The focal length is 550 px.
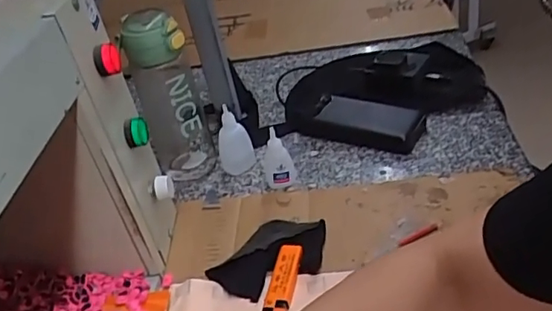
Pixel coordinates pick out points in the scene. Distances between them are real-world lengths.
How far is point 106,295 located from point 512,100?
185.9 cm

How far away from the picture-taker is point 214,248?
572mm

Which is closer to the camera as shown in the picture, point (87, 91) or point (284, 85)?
point (87, 91)

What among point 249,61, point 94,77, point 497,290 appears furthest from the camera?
point 249,61

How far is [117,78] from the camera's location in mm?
484

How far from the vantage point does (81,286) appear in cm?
53.0

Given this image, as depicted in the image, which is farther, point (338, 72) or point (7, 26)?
point (338, 72)

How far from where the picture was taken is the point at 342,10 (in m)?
1.074

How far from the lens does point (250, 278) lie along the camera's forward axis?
52.6 cm

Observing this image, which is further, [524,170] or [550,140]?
[550,140]

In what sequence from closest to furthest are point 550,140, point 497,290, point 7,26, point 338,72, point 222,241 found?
point 497,290 < point 7,26 < point 222,241 < point 338,72 < point 550,140

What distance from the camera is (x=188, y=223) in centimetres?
61.0

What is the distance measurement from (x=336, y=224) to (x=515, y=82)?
1.717m

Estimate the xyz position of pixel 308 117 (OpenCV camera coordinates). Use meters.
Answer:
(0.042, -0.049, 0.713)

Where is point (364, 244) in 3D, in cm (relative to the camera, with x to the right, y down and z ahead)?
(8.8, 8.8, 54.3)

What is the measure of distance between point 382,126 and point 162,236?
28.8 cm

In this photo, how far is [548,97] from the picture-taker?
81.45 inches

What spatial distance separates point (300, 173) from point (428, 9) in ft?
1.483

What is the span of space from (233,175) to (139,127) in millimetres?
186

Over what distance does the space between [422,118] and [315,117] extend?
0.132 m

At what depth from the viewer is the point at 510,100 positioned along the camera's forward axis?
6.674ft

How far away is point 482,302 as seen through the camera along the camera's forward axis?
36.2 cm

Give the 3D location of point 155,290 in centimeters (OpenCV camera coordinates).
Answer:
(-11.6, 12.9, 52.6)
